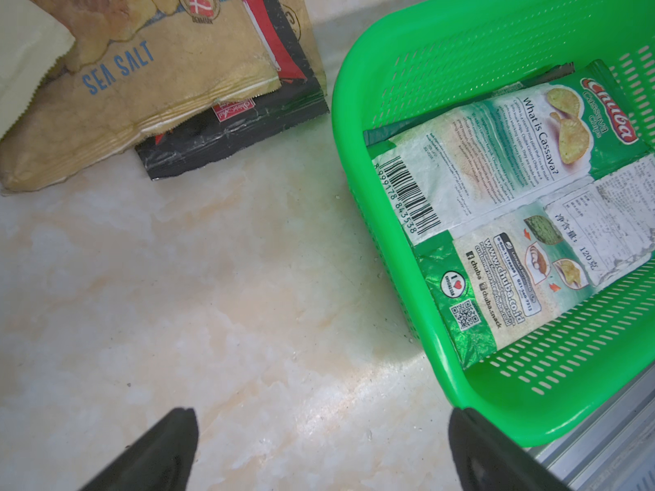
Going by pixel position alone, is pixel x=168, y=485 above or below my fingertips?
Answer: below
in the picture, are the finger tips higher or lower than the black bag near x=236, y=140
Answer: lower
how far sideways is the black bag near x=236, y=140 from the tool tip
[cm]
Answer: 6.3 to the left
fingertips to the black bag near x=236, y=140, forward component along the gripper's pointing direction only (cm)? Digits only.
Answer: 17.4
